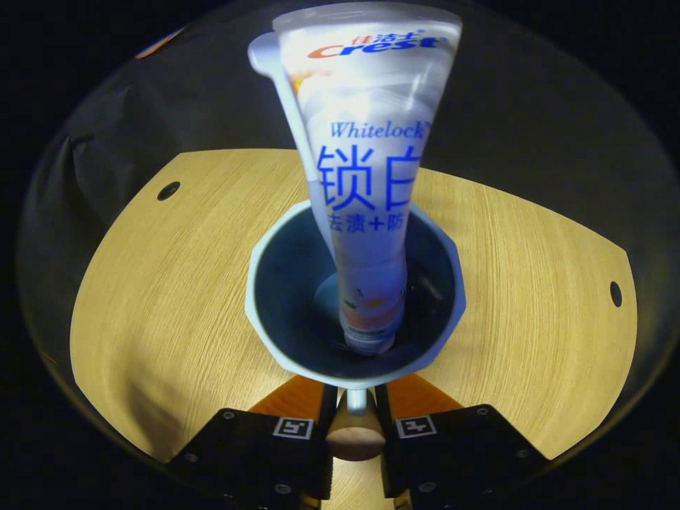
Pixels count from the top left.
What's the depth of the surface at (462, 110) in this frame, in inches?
approximately 7.2 inches
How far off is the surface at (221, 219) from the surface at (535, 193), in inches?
approximately 18.3 inches
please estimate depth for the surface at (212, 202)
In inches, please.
approximately 11.6 inches
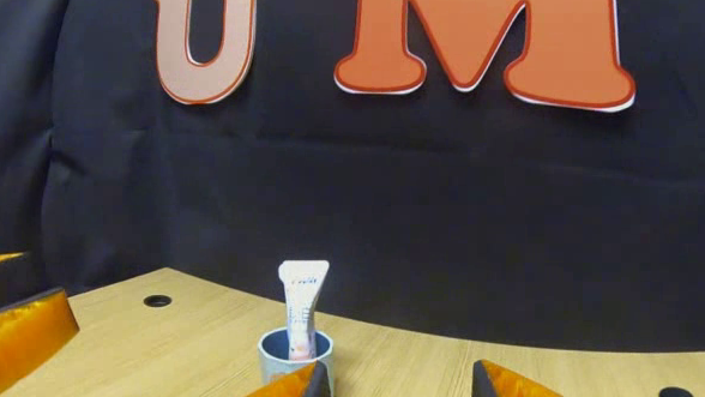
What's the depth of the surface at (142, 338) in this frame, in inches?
approximately 21.1 inches
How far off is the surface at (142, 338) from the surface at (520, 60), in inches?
approximately 28.6 inches
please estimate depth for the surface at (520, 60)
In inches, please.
approximately 15.5 inches
